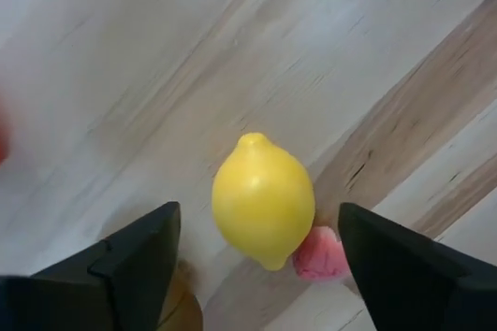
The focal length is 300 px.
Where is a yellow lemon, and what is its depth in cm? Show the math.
Pixel: (264, 200)
Endpoints: (218, 169), (308, 233)
Size in the image = √((308 − 218)² + (233 − 169)²) = 110 px
True size ≈ 4.6 cm
Depth = focal length × true size / size in the image = 300 × 4.6 / 110 = 12.5 cm
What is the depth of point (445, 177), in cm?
16.1
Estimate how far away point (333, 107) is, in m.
0.143
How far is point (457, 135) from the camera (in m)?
0.154
